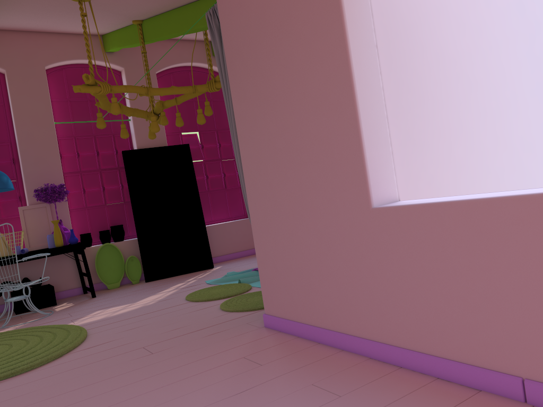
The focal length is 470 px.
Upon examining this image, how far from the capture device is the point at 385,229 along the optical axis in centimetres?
266

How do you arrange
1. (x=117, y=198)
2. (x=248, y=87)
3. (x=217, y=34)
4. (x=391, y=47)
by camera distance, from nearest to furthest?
(x=391, y=47), (x=248, y=87), (x=217, y=34), (x=117, y=198)

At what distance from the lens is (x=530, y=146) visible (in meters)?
3.83

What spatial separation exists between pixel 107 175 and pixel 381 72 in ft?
20.1

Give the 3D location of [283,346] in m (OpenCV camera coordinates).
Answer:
(0.09, 0.99, 3.37)

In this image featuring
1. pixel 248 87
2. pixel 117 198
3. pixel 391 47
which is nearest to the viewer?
pixel 391 47

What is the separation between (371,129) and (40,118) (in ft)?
20.1

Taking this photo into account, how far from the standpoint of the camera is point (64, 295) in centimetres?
723

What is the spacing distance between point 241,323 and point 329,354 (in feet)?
4.21

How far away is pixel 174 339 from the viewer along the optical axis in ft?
13.1

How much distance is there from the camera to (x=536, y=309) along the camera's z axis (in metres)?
2.00

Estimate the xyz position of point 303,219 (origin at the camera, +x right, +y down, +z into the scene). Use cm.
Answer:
(23, 8, 330)

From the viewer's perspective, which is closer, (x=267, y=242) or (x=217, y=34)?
(x=267, y=242)

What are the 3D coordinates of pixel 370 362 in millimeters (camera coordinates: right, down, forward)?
(598, 926, 2830)

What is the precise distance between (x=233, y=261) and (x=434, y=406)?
650cm

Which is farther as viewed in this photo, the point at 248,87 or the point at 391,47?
the point at 248,87

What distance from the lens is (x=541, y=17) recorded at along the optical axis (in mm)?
4046

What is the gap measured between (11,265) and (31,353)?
10.9 feet

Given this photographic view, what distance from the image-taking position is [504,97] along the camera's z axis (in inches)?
144

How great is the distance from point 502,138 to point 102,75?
6.59 metres

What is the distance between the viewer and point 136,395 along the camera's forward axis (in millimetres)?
2881

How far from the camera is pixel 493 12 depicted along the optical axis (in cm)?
366

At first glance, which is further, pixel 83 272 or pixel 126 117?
pixel 126 117
